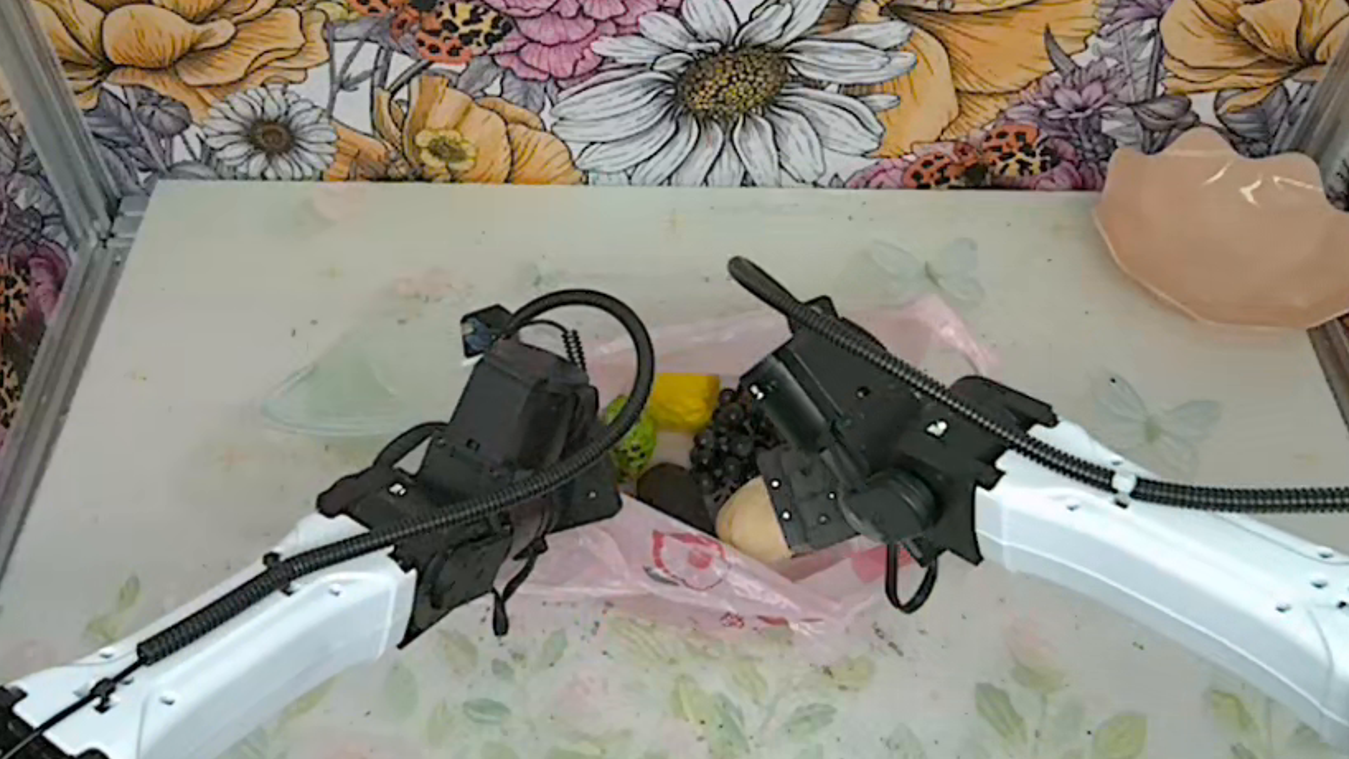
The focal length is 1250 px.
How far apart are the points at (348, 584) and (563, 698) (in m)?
0.390
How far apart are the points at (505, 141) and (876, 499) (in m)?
0.710
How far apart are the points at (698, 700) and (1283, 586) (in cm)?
50.2
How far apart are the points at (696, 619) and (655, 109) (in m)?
0.520
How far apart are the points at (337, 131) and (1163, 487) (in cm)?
88.7
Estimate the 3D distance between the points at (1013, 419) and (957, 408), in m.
0.052
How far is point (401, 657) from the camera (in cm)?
92.9
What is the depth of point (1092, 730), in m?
0.901
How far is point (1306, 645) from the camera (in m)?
0.479
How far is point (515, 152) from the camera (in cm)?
123.7
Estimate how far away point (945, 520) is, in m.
0.606
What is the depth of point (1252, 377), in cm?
111.3
